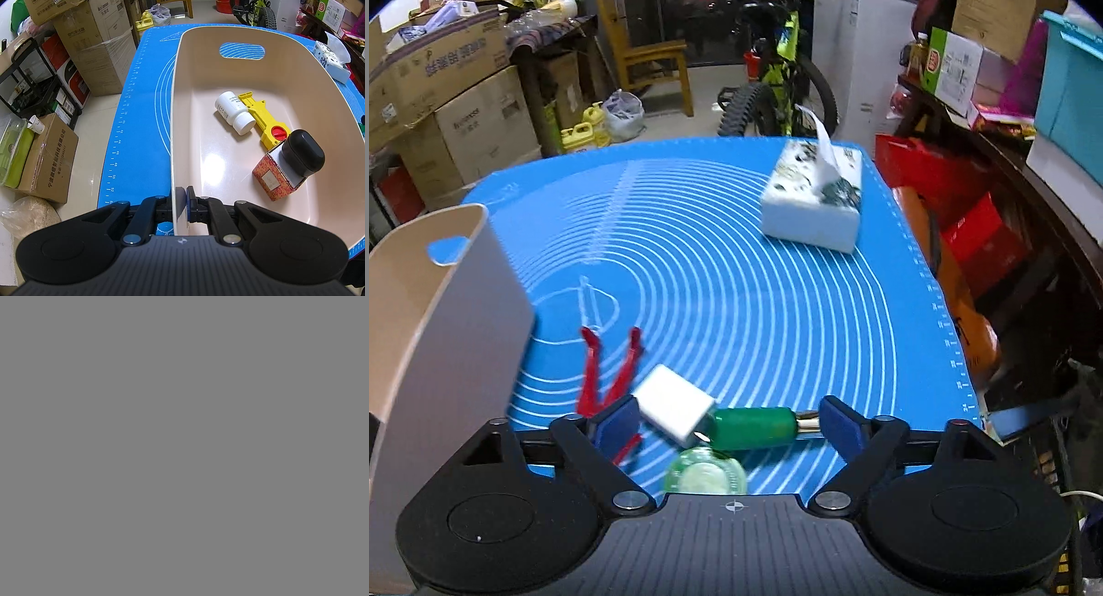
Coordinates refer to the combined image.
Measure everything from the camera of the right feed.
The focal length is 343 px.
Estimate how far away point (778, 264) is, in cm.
30.6
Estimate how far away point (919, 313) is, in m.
0.268
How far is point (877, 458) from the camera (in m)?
0.072
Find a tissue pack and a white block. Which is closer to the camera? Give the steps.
Tissue pack: at (812, 205), depth ≈ 28.1 cm
White block: at (674, 406), depth ≈ 20.6 cm
Depths: 20.6 < 28.1
Answer: white block
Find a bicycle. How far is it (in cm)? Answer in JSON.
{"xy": [773, 91], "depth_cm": 65.2}
